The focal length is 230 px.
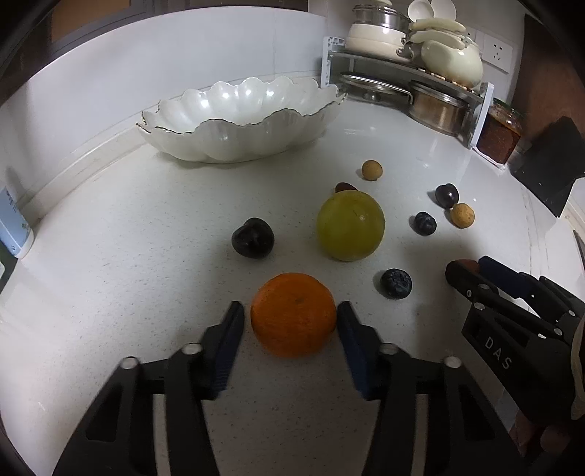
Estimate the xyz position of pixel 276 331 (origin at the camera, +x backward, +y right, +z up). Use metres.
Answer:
(-0.096, -0.006, -0.037)

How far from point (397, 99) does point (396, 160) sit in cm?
45.0

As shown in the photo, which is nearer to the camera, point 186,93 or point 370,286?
point 370,286

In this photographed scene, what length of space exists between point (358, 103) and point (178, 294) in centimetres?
55.3

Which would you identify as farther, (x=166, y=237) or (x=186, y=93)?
(x=186, y=93)

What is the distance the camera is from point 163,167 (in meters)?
0.254

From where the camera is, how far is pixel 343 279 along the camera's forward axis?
150 millimetres

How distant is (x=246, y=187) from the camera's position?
21.4 centimetres

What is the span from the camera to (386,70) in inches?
18.28

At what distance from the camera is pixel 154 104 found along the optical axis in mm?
292

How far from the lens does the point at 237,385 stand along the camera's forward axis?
106mm

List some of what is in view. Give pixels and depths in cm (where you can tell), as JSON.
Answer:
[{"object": "large green fruit", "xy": [350, 226], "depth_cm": 13.4}, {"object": "white scalloped bowl", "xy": [234, 124]}, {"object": "white bottle", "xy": [15, 226]}, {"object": "orange", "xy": [293, 315], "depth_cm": 9.8}, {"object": "dark plum", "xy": [253, 237], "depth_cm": 14.7}]

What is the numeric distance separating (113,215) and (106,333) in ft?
0.470

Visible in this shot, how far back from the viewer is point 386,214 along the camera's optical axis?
0.191 metres

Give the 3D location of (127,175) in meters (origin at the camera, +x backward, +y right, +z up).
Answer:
(-0.250, -0.235, 0.105)

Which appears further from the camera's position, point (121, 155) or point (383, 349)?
point (121, 155)

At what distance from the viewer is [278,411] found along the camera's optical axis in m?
0.098

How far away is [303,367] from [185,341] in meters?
0.074
